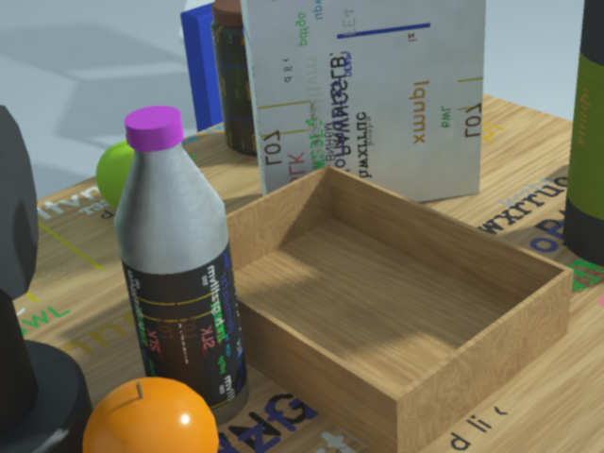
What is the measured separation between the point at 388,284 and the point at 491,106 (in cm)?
33.7

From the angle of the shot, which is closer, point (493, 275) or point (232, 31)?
point (493, 275)

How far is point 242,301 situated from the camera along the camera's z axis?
577mm

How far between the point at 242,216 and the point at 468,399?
0.750ft

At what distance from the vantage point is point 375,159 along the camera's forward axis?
74.2 centimetres

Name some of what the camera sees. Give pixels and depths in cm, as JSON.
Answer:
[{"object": "bottle", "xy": [179, 266], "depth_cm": 49.0}, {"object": "bin", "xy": [386, 307], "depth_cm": 64.2}]

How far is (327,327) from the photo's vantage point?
0.63 meters

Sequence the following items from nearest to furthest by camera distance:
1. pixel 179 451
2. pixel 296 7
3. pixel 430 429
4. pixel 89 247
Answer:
1. pixel 179 451
2. pixel 430 429
3. pixel 296 7
4. pixel 89 247

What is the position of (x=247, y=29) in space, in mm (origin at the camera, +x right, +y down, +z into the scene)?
(-41, -150, 684)

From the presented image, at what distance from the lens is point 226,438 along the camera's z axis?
1.793 ft

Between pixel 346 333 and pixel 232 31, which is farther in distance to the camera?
pixel 232 31

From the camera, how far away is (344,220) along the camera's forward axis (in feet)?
2.42

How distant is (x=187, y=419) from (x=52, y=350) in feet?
0.46

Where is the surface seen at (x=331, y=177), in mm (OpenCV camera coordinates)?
(24, -39, 729)

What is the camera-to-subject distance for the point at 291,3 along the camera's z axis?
2.177ft

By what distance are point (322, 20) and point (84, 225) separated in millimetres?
276

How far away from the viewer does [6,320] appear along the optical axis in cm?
49.5

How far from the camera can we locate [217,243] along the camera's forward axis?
1.643ft
